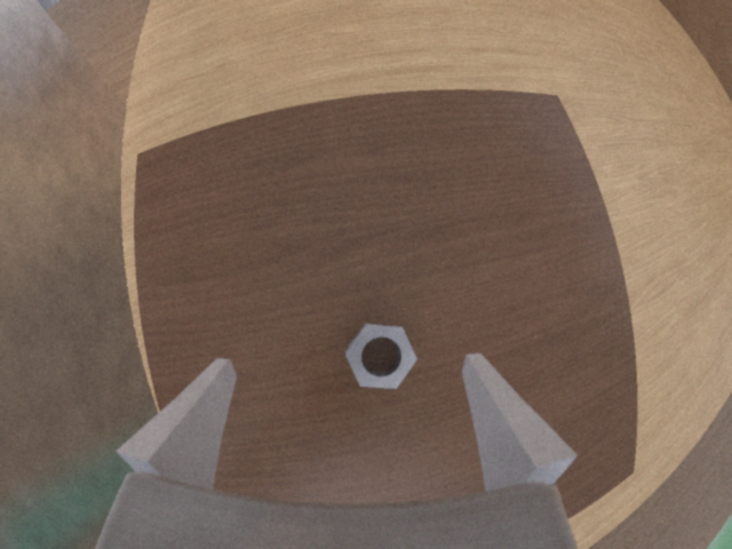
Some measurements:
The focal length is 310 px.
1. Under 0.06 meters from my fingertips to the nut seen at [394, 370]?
nope
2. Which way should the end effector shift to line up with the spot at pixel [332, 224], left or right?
Left!
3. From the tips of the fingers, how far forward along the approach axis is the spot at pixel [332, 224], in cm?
12.1 centimeters.
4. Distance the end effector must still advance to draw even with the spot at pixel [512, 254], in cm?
Around 11.8 centimeters to go.
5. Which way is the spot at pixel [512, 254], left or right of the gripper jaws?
Right, I think.
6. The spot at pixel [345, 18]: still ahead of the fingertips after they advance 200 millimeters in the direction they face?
yep
